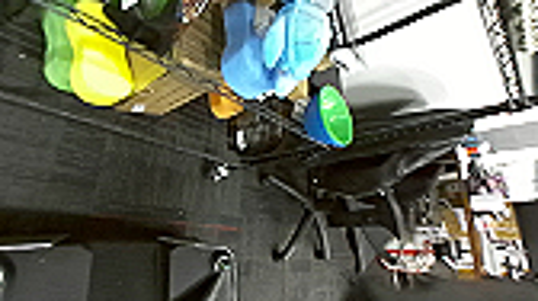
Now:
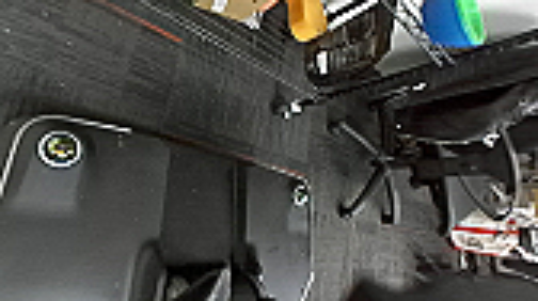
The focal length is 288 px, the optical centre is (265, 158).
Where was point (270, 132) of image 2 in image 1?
[202, 195]
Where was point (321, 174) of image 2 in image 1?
[254, 225]
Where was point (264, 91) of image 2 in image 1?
[193, 159]
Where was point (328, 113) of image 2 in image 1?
[258, 168]
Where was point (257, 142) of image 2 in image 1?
[189, 206]
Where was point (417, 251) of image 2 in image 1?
[351, 277]
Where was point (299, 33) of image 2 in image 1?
[218, 114]
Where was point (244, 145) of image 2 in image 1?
[176, 211]
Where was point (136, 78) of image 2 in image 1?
[62, 168]
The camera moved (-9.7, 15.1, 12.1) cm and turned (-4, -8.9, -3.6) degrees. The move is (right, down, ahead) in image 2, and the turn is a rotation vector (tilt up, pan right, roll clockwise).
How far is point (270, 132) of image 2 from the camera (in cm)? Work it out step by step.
Match in image 1: (202, 195)
Lens distortion: small
With the camera's turn undone = (202, 195) rotated by (4, 8.9, 3.6) degrees = (246, 172)
Parallax in y = 172 − 132 = 40 px
Pixels from centre = 172 − 158 = 14 px
Depth = (focal length × move down − pixels from centre × move ahead) / parallax = (288 × 15.1 − 14 × 12.1) / 40 = (4348.8 − 169.4) / 40 = 4179.4 / 40 = 104.5 cm
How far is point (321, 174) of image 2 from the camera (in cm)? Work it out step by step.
Match in image 1: (254, 225)
Lens distortion: small
With the camera's turn undone = (254, 225) rotated by (4, 8.9, 3.6) degrees = (295, 205)
Parallax in y = 205 − 174 = 31 px
Pixels from centre = 205 − 158 = 47 px
Depth = (focal length × move down − pixels from centre × move ahead) / parallax = (288 × 15.1 − 47 × 12.1) / 31 = (4348.8 − 568.7) / 31 = 3780.1 / 31 = 121.9 cm
